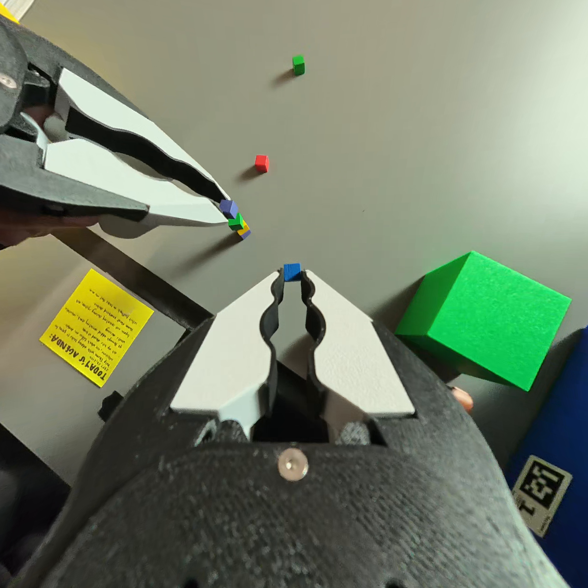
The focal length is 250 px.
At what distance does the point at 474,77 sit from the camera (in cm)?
23.5

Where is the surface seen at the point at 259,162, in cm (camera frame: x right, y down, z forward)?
(-3.2, -12.1, 22.7)

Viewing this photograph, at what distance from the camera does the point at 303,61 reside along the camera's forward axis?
0.783ft

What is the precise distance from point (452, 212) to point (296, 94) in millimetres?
189

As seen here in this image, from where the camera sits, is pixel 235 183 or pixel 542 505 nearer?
pixel 542 505

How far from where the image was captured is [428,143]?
22.9cm

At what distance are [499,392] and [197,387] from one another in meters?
0.231

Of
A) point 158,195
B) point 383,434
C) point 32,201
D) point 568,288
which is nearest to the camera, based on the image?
point 383,434

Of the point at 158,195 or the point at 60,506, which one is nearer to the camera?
the point at 158,195

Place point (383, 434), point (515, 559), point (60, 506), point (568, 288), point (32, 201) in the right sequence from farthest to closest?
point (60, 506)
point (568, 288)
point (32, 201)
point (383, 434)
point (515, 559)

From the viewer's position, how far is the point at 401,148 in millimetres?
230

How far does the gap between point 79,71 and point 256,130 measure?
0.145 m

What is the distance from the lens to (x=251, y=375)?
0.072 metres

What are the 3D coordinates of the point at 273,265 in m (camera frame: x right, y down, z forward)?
(-0.018, -0.026, 0.222)

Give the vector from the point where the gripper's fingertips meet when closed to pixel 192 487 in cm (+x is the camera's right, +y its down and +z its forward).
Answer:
(-1.9, 5.1, -10.6)

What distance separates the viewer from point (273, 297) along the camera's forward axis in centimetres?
10.6

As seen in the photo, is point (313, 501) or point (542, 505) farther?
point (542, 505)

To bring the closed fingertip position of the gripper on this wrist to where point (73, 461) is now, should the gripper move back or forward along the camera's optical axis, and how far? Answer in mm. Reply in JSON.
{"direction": "forward", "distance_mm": 54}

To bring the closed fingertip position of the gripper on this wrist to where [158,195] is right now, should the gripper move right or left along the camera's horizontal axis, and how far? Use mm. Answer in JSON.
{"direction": "left", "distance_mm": 76}

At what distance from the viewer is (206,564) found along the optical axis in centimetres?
3.8

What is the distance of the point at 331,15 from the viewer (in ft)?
0.841

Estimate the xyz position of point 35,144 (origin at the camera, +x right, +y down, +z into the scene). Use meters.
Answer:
(-0.107, -0.062, 0.103)

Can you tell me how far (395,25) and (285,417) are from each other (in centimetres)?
39.1

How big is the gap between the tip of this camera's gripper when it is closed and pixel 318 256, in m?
0.073

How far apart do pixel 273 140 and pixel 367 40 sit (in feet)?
0.468

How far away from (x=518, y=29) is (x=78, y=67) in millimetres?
373

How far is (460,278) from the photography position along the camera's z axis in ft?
0.491
